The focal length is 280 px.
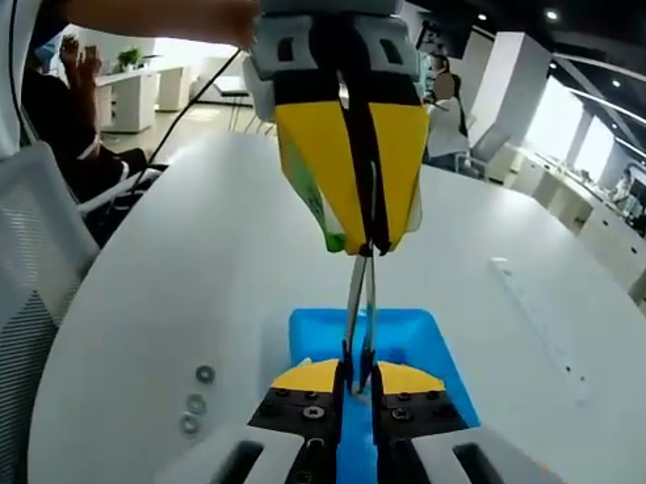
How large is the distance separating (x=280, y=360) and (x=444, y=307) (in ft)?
0.662

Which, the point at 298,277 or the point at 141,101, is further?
the point at 141,101

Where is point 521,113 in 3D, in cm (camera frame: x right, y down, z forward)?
(280.7, -188.4, 292.9)

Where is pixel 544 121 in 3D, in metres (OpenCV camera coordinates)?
(3.480, -1.971, 3.089)

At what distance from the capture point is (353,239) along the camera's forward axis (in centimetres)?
7.4

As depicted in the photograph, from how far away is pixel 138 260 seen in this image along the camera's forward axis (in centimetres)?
26.8

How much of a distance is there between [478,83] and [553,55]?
1.378 metres

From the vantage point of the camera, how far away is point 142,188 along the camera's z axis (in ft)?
2.441

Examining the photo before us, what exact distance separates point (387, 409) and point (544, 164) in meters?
3.250

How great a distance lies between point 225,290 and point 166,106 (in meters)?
4.045

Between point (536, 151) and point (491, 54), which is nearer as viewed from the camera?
point (491, 54)

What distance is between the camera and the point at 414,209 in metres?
0.077

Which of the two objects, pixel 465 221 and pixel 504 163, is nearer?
pixel 465 221

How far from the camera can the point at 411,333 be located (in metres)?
0.228

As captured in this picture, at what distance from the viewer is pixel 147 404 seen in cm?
15.4

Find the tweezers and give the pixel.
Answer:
[352,310]

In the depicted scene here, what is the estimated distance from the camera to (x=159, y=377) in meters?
0.176

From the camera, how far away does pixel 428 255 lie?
38.6 centimetres
